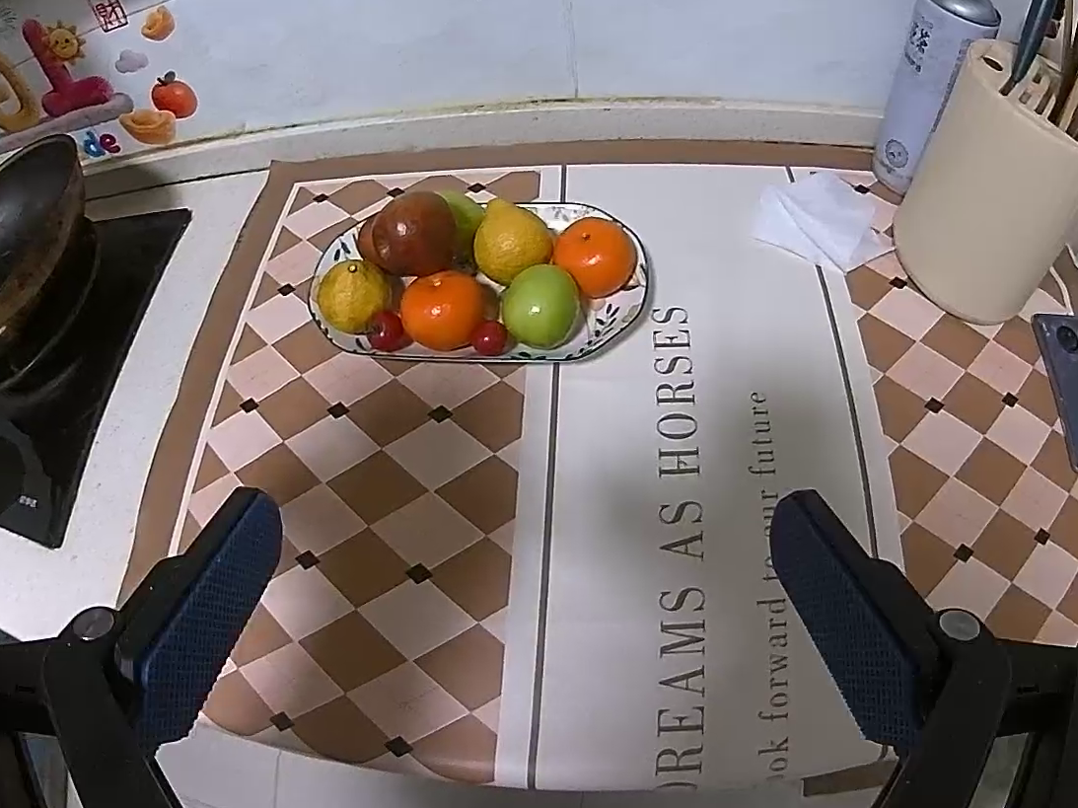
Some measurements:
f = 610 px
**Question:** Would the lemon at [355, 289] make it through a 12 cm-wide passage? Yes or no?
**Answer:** Yes.

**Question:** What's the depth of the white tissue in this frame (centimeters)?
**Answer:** 50.4 cm.

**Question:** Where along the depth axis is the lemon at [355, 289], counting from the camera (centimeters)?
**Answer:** 45.3 cm.

